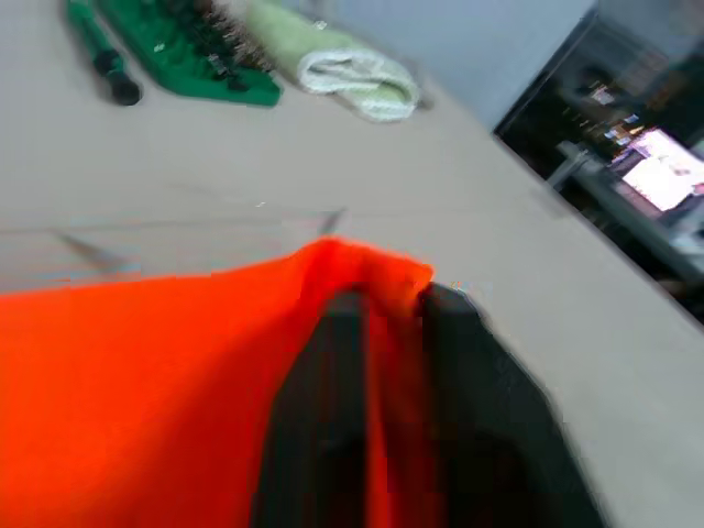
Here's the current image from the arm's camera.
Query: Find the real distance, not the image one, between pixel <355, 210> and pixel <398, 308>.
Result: approx. 226 mm
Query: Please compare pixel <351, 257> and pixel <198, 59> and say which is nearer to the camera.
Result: pixel <351, 257>
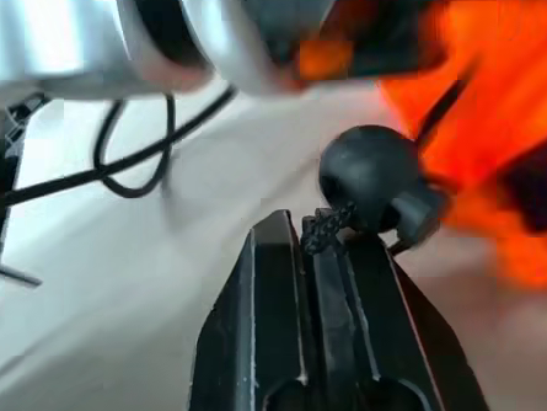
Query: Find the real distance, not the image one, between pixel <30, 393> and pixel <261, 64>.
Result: approx. 175 mm
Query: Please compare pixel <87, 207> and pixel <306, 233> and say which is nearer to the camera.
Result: pixel <306, 233>
